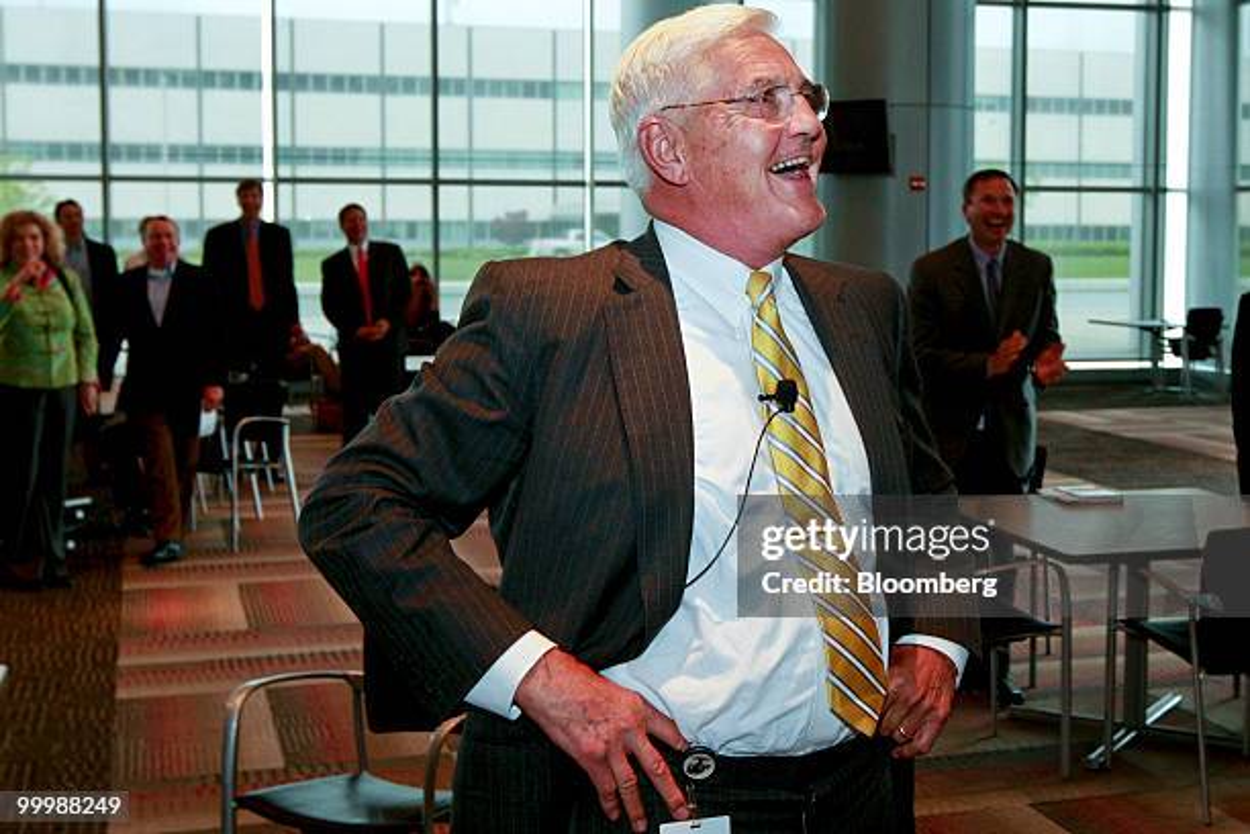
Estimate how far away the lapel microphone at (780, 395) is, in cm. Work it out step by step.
Edges: (758, 395), (799, 395)
True span across the line of sight ≈ 4.8 cm
Span in the image = 799 - 758 = 41 px
Focal length ≈ 1620 px
Depth = focal length × true span / span in the image = 1620 × 4.8 / 41 = 189.7 cm
